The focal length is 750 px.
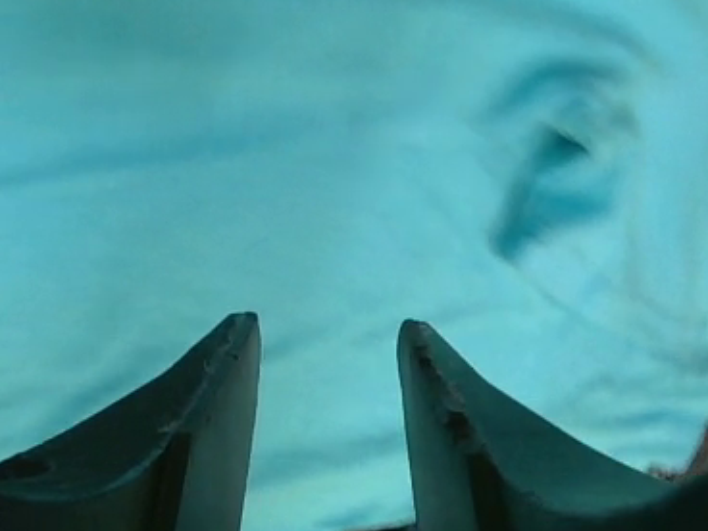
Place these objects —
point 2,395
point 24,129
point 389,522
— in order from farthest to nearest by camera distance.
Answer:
point 389,522
point 2,395
point 24,129

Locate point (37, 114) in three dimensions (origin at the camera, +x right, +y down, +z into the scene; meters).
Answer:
(-0.082, -0.039, 0.191)

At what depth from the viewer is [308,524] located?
351mm

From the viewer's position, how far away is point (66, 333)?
0.233 meters

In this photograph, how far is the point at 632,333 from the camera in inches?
14.51

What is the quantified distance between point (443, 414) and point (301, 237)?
15.8 centimetres

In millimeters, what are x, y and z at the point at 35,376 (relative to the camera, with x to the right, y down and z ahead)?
(-102, 35, 238)

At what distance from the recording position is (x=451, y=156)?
0.830 ft

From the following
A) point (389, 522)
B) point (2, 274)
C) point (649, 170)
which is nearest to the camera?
point (2, 274)

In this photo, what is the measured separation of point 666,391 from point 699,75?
8.08 inches

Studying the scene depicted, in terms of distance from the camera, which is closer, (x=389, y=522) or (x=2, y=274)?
(x=2, y=274)

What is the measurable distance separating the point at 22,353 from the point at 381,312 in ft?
0.414

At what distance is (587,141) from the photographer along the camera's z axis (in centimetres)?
27.5

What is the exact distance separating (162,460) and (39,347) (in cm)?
17.4

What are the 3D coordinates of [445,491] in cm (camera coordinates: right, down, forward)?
(1.2, 2.9, 9.6)

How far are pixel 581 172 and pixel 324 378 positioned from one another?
0.127 meters

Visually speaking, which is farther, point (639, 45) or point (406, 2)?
point (639, 45)

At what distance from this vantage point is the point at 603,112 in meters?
0.268

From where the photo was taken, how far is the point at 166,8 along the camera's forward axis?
189 millimetres

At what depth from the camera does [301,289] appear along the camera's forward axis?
0.863ft

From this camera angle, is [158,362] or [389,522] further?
[389,522]

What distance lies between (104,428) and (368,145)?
16.6 centimetres

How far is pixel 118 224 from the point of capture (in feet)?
0.717
